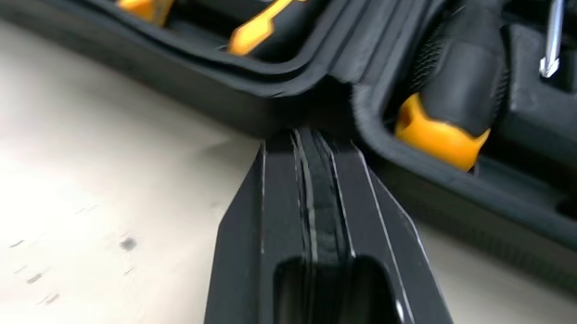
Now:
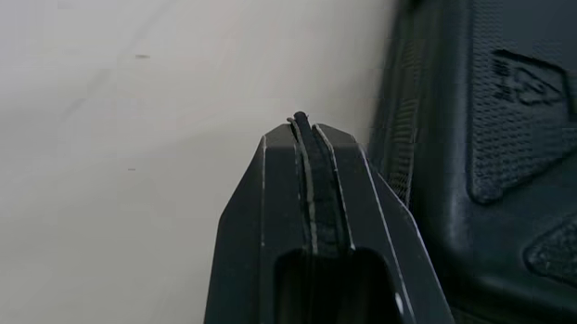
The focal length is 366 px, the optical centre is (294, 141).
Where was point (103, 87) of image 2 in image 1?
out of view
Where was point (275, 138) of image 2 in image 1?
on the gripper
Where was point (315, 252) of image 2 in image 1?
on the gripper
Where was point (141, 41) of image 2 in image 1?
out of view
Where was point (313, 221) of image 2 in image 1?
on the gripper
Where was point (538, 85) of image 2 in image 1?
out of view
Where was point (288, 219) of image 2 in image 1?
on the gripper
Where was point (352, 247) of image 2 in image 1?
on the gripper
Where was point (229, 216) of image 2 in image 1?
on the gripper
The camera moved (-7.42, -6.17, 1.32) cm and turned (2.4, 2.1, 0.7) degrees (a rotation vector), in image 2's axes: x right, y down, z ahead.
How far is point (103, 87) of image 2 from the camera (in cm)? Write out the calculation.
Match in image 1: out of view, so can't triangulate
Depth ≈ 14.6 cm
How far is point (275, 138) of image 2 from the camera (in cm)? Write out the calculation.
Match in image 1: it moves with the camera, so can't triangulate
Depth ≈ 7.6 cm
